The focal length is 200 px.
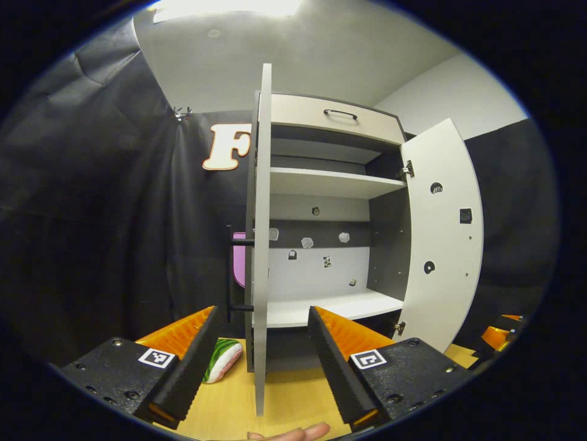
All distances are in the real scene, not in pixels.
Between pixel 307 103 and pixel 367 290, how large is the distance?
35.8 cm

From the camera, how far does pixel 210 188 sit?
14.36 inches

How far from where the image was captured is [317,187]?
0.876 ft

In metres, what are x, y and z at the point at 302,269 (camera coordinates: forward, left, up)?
(0.321, -0.016, -0.093)

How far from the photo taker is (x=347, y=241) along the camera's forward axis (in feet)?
1.115

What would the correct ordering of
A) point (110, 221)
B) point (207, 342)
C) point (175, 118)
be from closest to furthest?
point (207, 342) < point (110, 221) < point (175, 118)

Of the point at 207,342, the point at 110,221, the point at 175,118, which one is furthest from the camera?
the point at 175,118

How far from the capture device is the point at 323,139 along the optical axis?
257mm

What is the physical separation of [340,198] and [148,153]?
14.30 inches

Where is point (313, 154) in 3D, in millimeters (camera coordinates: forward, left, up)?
(311, -36, 125)

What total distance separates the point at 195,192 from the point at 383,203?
35.3cm

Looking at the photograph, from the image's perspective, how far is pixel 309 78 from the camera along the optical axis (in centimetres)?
63.1

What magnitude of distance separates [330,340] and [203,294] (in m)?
0.328

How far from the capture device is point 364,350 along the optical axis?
0.080m

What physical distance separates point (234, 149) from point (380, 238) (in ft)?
1.167

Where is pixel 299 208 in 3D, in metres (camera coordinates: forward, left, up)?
(0.321, -0.011, 0.022)

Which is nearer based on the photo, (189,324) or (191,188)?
(189,324)

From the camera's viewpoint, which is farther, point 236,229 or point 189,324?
point 236,229

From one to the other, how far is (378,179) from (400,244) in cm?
11.3

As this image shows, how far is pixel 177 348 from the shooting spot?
0.222 feet

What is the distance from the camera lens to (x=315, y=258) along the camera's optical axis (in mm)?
327

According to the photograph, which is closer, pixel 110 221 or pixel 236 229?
pixel 110 221

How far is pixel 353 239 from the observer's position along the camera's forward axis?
34.2 centimetres
